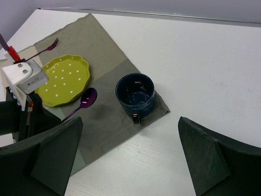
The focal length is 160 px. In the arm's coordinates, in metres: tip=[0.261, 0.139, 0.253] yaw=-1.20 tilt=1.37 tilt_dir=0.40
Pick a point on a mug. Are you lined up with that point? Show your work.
Mug: pixel (134, 96)
Going straight down, the gripper lands at: (149, 159)
Error right in the picture ≈ -0.029 m
Error up in the picture ≈ 0.165 m
Picture right, in the arm's axes = (cos(yaw), sin(yaw)) = (cos(-1.20), sin(-1.20)) = (0.362, -0.932)
Picture up, in the arm's axes = (-sin(yaw), cos(yaw)) = (0.932, 0.362)
Move = error right × picture right + error up × picture up = -0.029 × (0.362, -0.932) + 0.165 × (0.932, 0.362) = (0.143, 0.087) m
Target = tip + move = (0.261, 0.139) + (0.143, 0.087) = (0.404, 0.226) m
Length of the move = √(0.143² + 0.087²) = 0.167 m
Lined up (within 0.02 m)? 0.167 ≥ 0.02, so no
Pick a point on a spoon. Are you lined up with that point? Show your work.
Spoon: pixel (83, 102)
Going straight down, the gripper lands at: (149, 159)
Error right in the picture ≈ -0.141 m
Error up in the picture ≈ 0.120 m
Picture right, in the arm's axes = (cos(yaw), sin(yaw)) = (cos(-1.20), sin(-1.20)) = (0.362, -0.932)
Picture up, in the arm's axes = (-sin(yaw), cos(yaw)) = (0.932, 0.362)
Move = error right × picture right + error up × picture up = -0.141 × (0.362, -0.932) + 0.120 × (0.932, 0.362) = (0.061, 0.175) m
Target = tip + move = (0.261, 0.139) + (0.061, 0.175) = (0.322, 0.314) m
Length of the move = √(0.061² + 0.175²) = 0.185 m
Lined up (within 0.02 m)? 0.185 ≥ 0.02, so no
